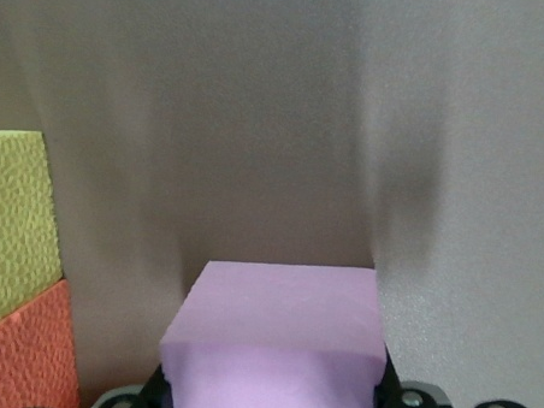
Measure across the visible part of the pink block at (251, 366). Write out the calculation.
True span ≈ 5.8 cm
Endpoints: (164, 366), (384, 366)
Apparent span = 384 - 164 = 220 px
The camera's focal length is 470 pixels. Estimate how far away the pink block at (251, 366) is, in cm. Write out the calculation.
Distance = focal length * true span / apparent span = 470 * 5.8 / 220 = 12.4 cm
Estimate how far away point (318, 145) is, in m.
0.169
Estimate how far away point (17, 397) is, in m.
0.155
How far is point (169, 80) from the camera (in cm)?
16.7
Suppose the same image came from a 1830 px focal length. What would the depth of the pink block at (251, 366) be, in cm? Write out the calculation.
Distance = focal length * true span / apparent span = 1830 * 5.8 / 220 = 48.2 cm
